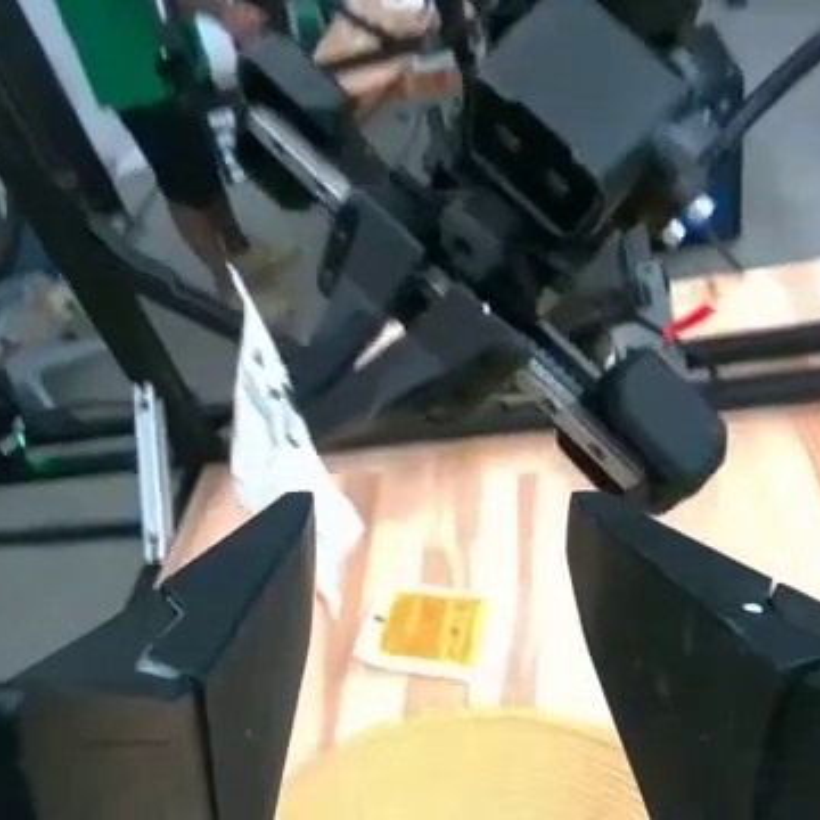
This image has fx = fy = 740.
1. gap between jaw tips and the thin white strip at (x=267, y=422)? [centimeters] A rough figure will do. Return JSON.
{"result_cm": 9}
